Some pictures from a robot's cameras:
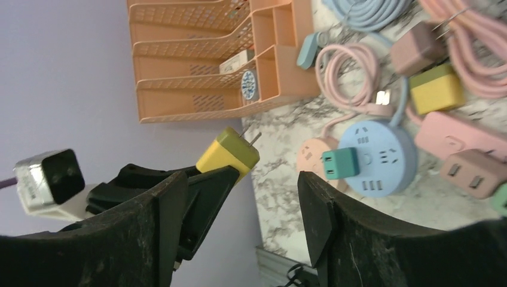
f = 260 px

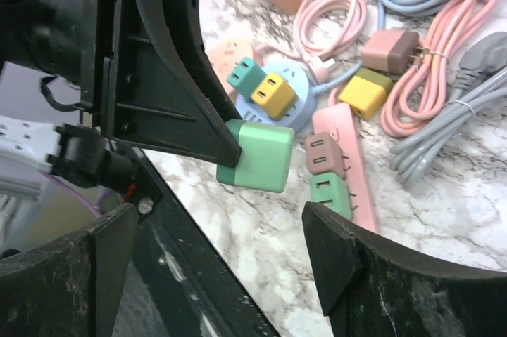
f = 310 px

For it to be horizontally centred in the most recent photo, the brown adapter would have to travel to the left.
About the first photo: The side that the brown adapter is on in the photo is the right.
